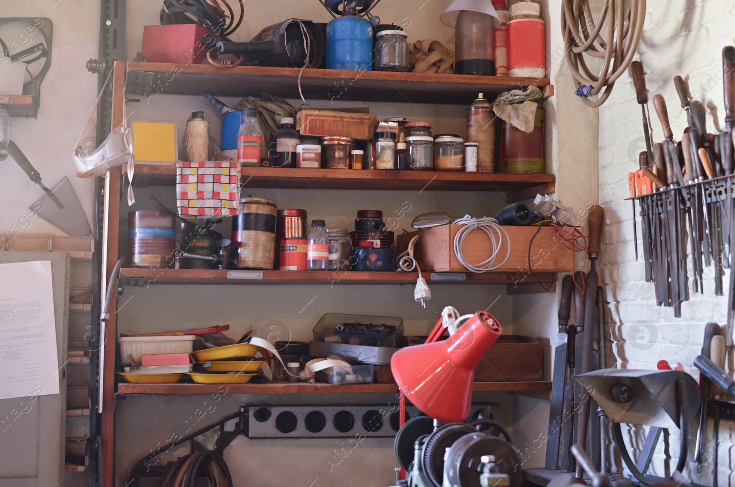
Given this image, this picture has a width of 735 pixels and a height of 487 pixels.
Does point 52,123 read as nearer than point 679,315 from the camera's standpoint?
No

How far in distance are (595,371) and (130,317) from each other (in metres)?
1.85

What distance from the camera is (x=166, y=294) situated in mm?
2740

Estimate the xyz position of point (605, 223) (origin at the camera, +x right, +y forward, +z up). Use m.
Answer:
(0.92, 2.49, 0.08)

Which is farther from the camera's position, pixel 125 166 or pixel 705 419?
pixel 125 166

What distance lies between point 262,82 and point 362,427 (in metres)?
1.49

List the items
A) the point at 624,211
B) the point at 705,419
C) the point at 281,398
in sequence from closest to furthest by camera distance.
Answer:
the point at 705,419 < the point at 624,211 < the point at 281,398

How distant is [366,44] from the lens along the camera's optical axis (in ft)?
8.54

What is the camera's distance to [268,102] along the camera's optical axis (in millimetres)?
2621

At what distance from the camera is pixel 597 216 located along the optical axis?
2.48 m

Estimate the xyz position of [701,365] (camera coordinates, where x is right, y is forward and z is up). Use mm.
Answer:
(916, 1778, -335)

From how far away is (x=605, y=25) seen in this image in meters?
2.51

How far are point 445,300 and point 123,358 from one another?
1.37 m

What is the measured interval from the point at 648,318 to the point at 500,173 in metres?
0.79

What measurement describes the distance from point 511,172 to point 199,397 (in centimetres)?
159

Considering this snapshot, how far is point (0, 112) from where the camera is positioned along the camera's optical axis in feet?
8.39

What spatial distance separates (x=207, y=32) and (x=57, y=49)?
2.20 ft

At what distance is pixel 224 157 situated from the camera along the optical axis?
2.57 metres

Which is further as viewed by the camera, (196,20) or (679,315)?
(196,20)

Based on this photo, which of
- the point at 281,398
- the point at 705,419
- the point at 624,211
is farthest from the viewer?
the point at 281,398

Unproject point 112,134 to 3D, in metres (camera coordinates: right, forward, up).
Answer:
(-0.91, 2.32, 0.39)

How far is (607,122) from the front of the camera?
2518 millimetres

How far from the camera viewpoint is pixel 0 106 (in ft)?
8.42
